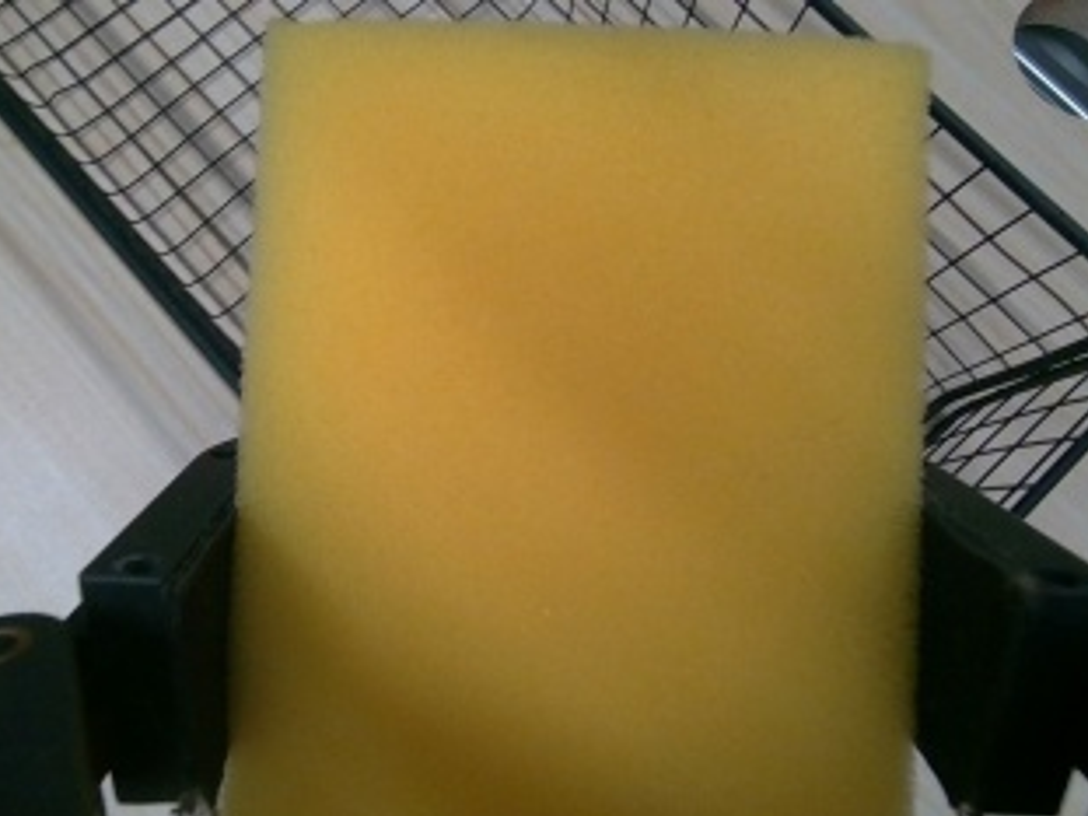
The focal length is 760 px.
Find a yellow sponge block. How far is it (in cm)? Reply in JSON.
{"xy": [575, 621], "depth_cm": 7.1}
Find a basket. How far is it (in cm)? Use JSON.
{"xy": [117, 82], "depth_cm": 24.3}
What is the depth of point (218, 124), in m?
0.240
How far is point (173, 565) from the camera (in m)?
0.065
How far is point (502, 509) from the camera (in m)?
0.071
